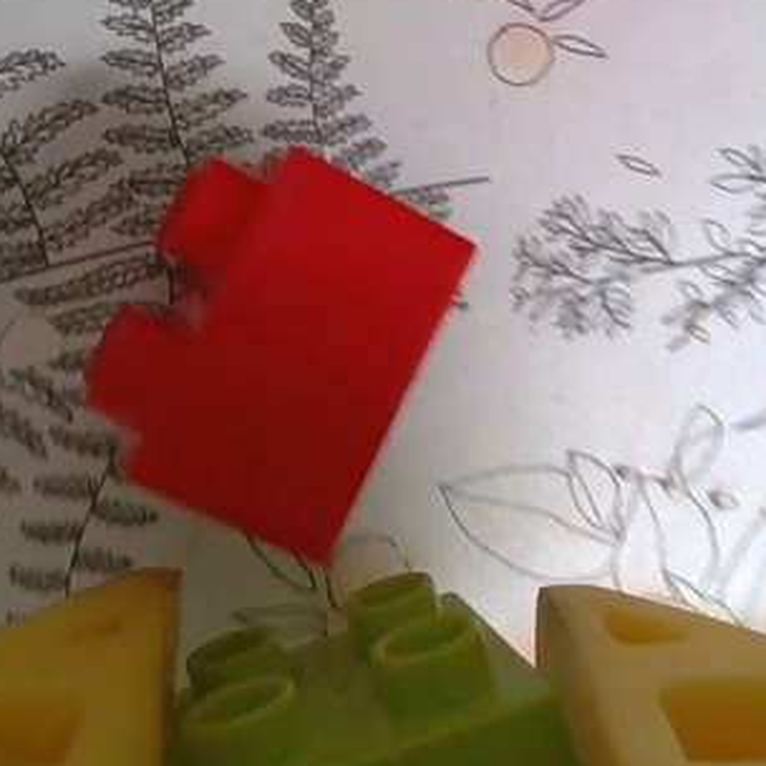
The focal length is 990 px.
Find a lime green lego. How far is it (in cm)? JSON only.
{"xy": [374, 731], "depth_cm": 7.4}
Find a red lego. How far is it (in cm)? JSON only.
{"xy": [285, 341], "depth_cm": 8.4}
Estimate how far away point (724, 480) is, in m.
0.131
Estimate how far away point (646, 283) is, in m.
0.128
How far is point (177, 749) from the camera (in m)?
0.081
